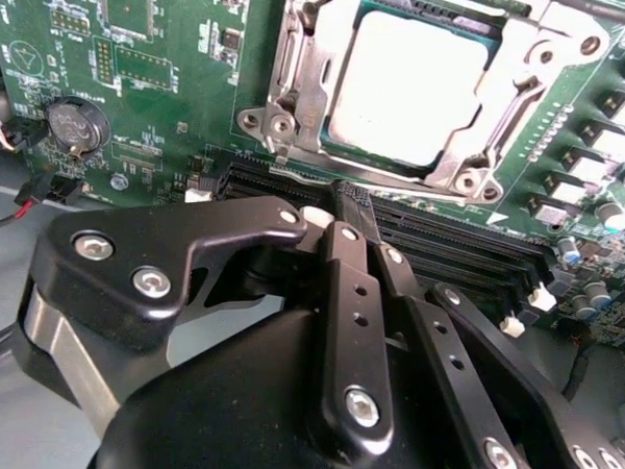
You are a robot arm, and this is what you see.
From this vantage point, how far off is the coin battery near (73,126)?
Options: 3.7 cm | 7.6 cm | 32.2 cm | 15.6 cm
15.6 cm
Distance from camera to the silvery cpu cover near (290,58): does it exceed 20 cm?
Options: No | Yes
No
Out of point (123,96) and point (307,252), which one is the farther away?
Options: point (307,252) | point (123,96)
point (123,96)
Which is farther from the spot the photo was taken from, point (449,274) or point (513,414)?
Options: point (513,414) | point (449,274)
point (449,274)
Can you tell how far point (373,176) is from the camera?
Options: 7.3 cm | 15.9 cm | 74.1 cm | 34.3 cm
15.9 cm
